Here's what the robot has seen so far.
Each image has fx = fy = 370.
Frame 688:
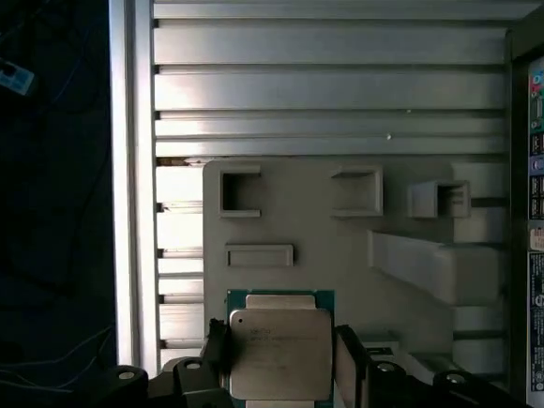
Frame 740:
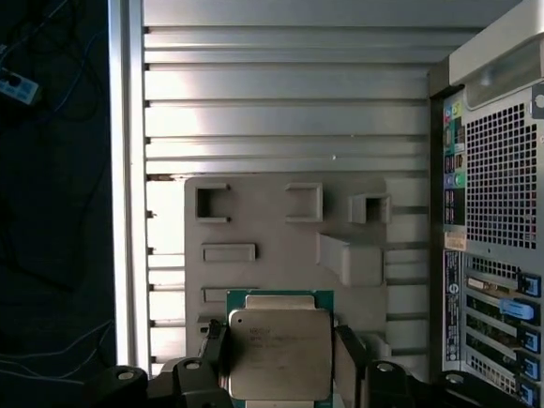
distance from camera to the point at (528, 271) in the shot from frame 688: 31.5 cm
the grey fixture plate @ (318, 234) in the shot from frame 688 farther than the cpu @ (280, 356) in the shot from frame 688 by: 16.8 cm
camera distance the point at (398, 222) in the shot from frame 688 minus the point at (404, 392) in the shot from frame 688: 22.4 cm
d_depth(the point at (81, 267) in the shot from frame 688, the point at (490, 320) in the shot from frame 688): 76.1 cm
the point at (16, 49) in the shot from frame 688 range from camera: 108.4 cm
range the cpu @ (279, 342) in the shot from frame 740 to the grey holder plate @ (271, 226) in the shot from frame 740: 24.8 cm
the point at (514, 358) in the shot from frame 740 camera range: 29.9 cm
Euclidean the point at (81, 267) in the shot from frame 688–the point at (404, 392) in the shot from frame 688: 117.7 cm
